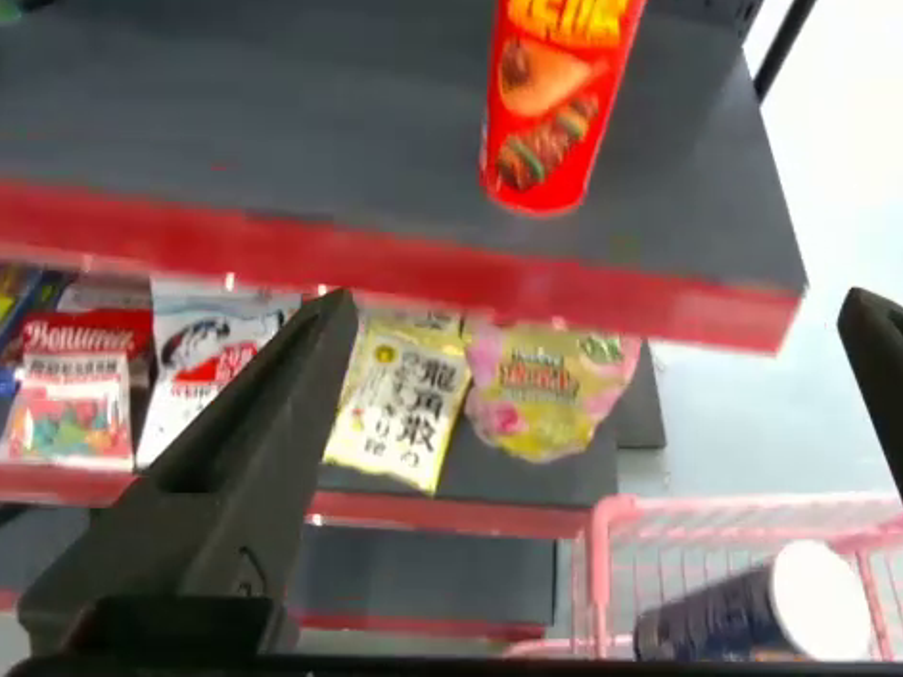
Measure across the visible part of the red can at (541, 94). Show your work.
Physical span ≈ 6.0 cm
Opposite edges: (487, 89), (615, 103)
Span in pixels = √((615 - 487)² + (103 - 89)²) = 129 px
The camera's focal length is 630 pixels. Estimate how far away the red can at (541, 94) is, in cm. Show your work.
Distance from the camera = focal length · physical span / span in pixels = 630 · 6.0 / 129 = 29.3 cm
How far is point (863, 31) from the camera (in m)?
2.474
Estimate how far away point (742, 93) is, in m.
0.452
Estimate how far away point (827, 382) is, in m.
1.500
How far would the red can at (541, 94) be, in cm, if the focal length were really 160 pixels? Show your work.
Distance from the camera = focal length · physical span / span in pixels = 160 · 6.0 / 129 = 7.4 cm
